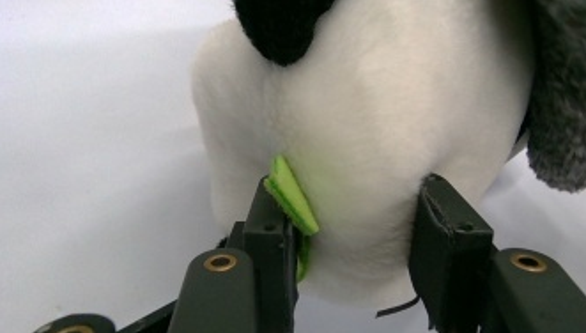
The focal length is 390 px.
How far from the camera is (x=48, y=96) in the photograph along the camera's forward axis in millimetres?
185

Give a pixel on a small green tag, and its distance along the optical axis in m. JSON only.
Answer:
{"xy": [293, 201], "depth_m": 0.088}

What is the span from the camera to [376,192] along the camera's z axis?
0.086 meters

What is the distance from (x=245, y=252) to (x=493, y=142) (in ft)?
0.256

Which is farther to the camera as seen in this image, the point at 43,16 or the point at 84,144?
the point at 43,16

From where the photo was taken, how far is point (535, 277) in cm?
6.4

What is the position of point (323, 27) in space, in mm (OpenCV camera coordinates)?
(8, -34, 96)

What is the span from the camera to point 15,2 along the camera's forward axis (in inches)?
8.26

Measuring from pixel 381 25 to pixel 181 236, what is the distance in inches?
4.70

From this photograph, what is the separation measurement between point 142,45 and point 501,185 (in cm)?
27.1

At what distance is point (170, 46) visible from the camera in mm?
236

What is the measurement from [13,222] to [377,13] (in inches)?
5.78

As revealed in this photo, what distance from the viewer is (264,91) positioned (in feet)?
0.294

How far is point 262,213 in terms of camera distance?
0.085 metres

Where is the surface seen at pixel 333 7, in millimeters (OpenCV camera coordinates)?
(11, -40, 99)

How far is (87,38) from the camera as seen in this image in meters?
0.215

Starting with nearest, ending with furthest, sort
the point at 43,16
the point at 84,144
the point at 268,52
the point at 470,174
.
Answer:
the point at 268,52 → the point at 470,174 → the point at 84,144 → the point at 43,16

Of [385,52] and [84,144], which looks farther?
[84,144]
